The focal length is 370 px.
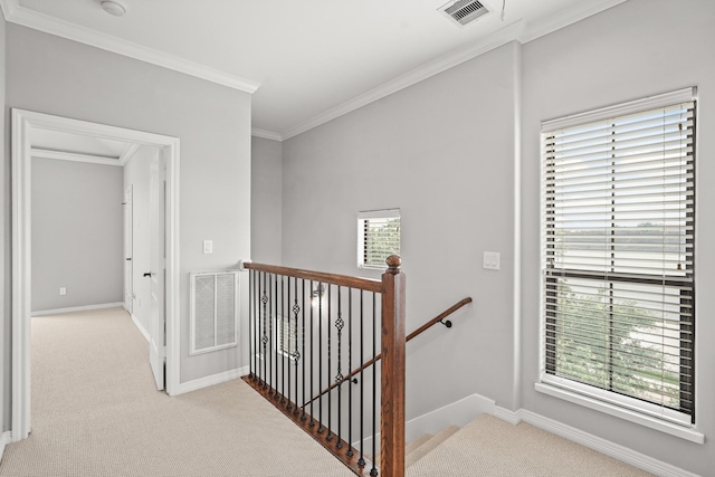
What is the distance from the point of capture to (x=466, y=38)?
8.61ft

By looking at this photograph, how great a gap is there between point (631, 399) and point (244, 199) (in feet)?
10.3

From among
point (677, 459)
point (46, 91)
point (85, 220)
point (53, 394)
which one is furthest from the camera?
point (85, 220)

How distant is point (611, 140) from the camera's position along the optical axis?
2184mm

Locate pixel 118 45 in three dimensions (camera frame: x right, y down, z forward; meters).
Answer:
(-1.70, -1.38, 2.63)

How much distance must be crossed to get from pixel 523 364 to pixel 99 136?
11.1ft

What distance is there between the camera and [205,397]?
113 inches

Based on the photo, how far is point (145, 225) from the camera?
4523 mm

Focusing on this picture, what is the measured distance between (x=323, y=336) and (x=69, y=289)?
436cm

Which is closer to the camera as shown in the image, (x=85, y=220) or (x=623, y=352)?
(x=623, y=352)

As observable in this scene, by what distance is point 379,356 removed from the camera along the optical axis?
10.8 ft

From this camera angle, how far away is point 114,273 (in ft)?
20.2

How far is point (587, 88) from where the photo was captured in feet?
7.38

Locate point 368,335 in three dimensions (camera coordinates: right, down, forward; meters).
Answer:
(0.11, 0.99, 3.73)

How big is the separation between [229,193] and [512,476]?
2860 mm

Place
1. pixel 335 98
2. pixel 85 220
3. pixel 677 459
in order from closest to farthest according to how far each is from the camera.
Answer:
pixel 677 459 → pixel 335 98 → pixel 85 220

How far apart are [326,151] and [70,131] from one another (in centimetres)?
241

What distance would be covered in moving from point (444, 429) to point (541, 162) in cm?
208

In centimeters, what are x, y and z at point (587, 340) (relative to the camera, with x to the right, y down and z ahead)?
(142, 63, 228)

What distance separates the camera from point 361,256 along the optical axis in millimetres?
3906

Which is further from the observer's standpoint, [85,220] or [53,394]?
[85,220]

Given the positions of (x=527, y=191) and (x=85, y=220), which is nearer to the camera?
(x=527, y=191)

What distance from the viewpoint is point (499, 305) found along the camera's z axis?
2551mm
